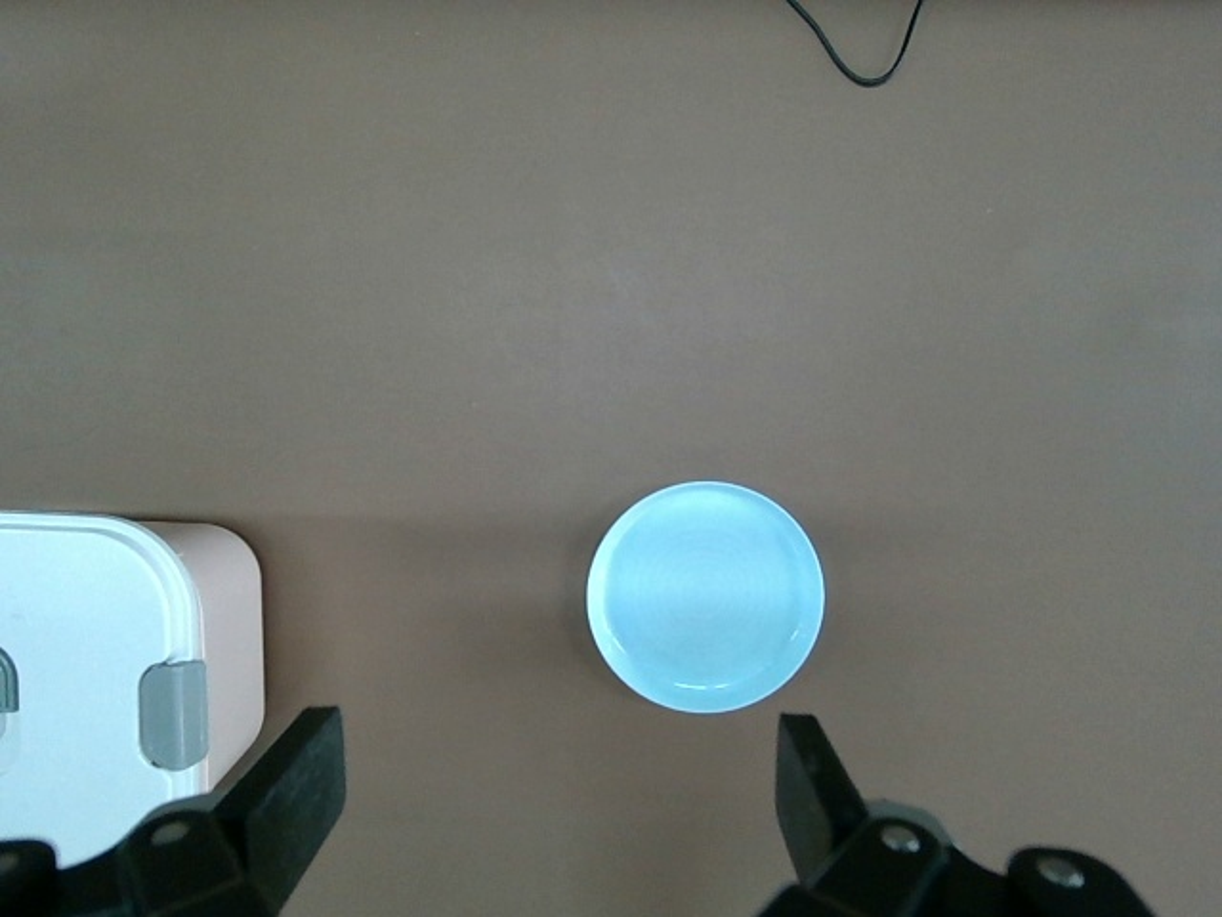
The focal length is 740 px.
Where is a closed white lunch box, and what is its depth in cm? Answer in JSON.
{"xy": [96, 631], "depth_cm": 44.6}
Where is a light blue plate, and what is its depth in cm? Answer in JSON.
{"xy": [707, 597], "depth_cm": 59.0}
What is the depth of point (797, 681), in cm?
59.9
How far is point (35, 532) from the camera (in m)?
0.445
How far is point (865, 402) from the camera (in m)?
0.581
